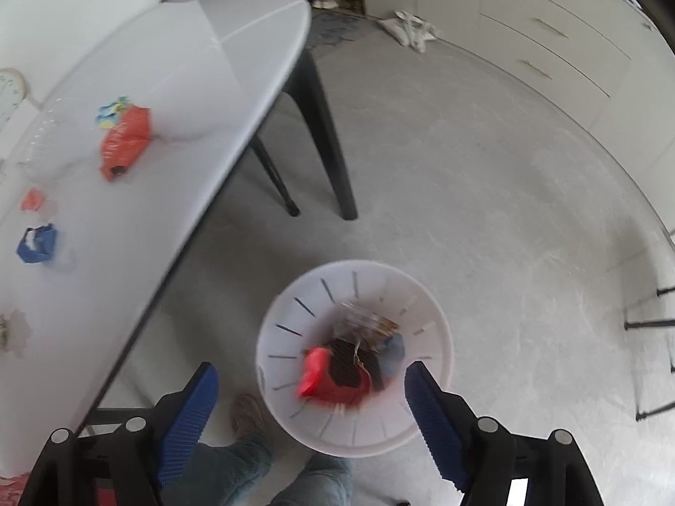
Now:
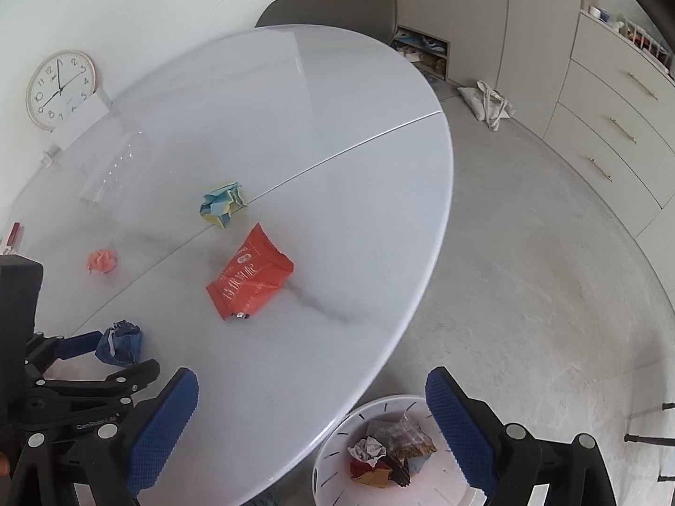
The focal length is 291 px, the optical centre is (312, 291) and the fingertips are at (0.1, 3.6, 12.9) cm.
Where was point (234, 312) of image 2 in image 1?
[112, 167]
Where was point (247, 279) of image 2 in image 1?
[121, 138]
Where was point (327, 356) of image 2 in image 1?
[183, 168]
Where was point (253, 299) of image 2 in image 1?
[127, 152]
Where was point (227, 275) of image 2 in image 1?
[106, 141]
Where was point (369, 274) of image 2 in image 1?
[221, 103]
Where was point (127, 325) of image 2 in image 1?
[44, 227]
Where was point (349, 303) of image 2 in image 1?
[203, 126]
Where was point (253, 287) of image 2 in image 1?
[127, 144]
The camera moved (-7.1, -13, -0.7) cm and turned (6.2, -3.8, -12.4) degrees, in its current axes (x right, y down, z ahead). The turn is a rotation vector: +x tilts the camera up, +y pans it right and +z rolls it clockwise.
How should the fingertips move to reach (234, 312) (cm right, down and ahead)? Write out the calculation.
Match in image 1: (112, 167)
Lens distortion: too large to triangulate
Depth ≈ 21.2 cm
Right of the camera = (x − centre x) × depth ÷ focal length = (234 − 312) × 21.2 ÷ 291 = -5.7 cm
Down from the camera = (y − centre y) × depth ÷ focal length = (312 − 291) × 21.2 ÷ 291 = 1.5 cm
From the fingertips = (right, down, depth) − fingertips = (-5.7, 1.5, 21.2) − (0.1, 3.6, 12.9) = (-5.8, -2.1, 8.3) cm
Would the fingertips close on that exact spot? no
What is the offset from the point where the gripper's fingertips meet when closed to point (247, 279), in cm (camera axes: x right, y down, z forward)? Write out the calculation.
Match in image 1: (121, 138)
Lens distortion: too large to triangulate
Depth ≈ 21.0 cm
Right of the camera = (x − centre x) × depth ÷ focal length = (247 − 312) × 21.0 ÷ 291 = -4.7 cm
Down from the camera = (y − centre y) × depth ÷ focal length = (279 − 291) × 21.0 ÷ 291 = -0.9 cm
From the fingertips = (right, down, depth) − fingertips = (-4.7, -0.9, 21.0) − (0.1, 3.6, 12.9) = (-4.8, -4.5, 8.1) cm
Would the fingertips close on that exact spot? no
